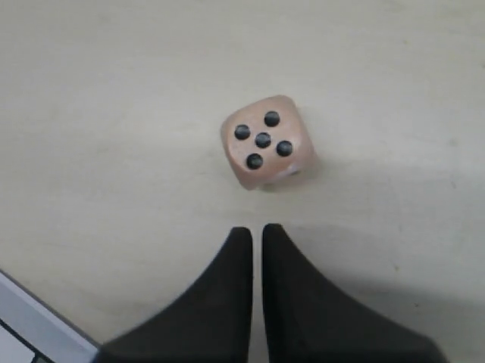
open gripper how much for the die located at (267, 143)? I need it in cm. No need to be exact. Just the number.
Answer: 3
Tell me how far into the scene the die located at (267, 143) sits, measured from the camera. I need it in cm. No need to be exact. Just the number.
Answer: 13
